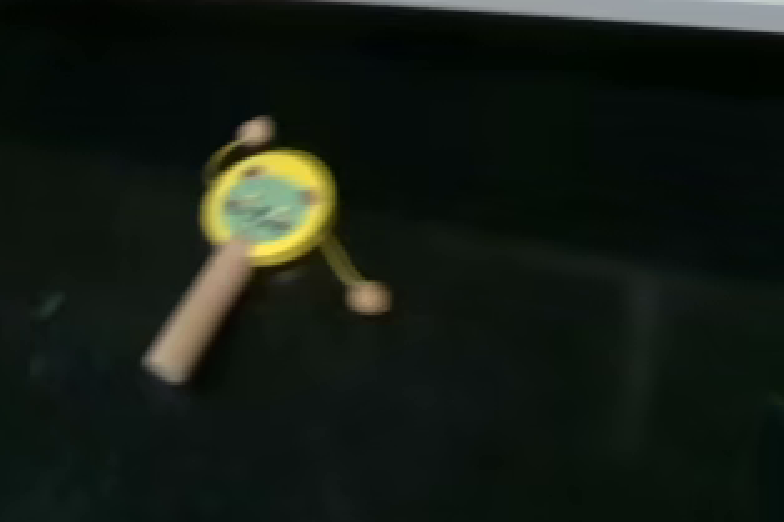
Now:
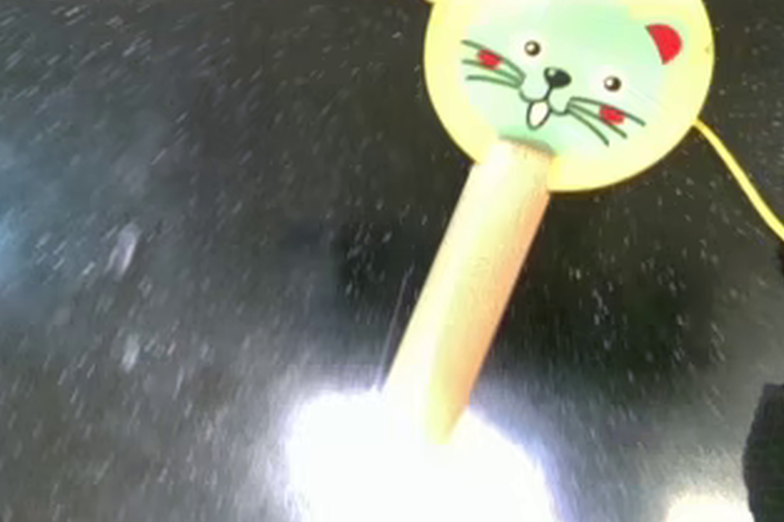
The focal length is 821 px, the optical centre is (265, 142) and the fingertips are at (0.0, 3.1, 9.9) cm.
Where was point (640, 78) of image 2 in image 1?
[295, 211]
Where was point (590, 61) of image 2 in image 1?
[275, 204]
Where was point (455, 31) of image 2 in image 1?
[220, 194]
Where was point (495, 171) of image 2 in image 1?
[225, 251]
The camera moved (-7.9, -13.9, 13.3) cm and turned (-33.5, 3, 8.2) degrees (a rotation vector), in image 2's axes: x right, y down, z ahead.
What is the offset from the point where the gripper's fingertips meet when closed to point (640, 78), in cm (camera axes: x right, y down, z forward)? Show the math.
In image 1: (295, 211)
Lens distortion: small
Without the rotation = (295, 211) rotated by (33.5, -3, -8.2) degrees = (224, -308)
Shift in x = 224 - 640 = -416 px
Pixels from centre = 224 - 265 = -41 px
Depth = (focal length · move right - pixels from centre · move ahead) / shift = (821 · (-7.9) - (-41) · 13.3) / (-416) = (-6485.9 - (-545.3)) / (-416) = -5940.6 / (-416) = 14.3 cm
Right of the camera = (x - centre x) · depth / focal length = (640 - 265) · 14.3 / 821 = 6.5 cm
Down from the camera = (y - centre y) · depth / focal length = (78 - 142) · 14.3 / 821 = -1.1 cm
Offset = (right, down, depth) - fingertips = (6.5, -1.1, 14.3) - (0.0, 3.1, 9.9) = (6.5, -4.2, 4.4) cm
Between the fingers? no
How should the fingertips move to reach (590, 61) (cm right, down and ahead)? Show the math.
In image 1: (275, 204)
Lens distortion: small
Without the rotation = (275, 204) rotated by (33.5, -3, -8.2) degrees = (200, -314)
Shift in x = 200 - 590 = -390 px
Pixels from centre = 200 - 265 = -65 px
Depth = (focal length · move right - pixels from centre · move ahead) / shift = (821 · (-7.9) - (-65) · 13.3) / (-390) = (-6485.9 - (-864.5)) / (-390) = -5621.4 / (-390) = 14.4 cm
Right of the camera = (x - centre x) · depth / focal length = (590 - 265) · 14.4 / 821 = 5.7 cm
Down from the camera = (y - centre y) · depth / focal length = (61 - 142) · 14.4 / 821 = -1.4 cm
Offset = (right, down, depth) - fingertips = (5.7, -1.4, 14.4) - (0.0, 3.1, 9.9) = (5.7, -4.5, 4.5) cm
Between the fingers? no
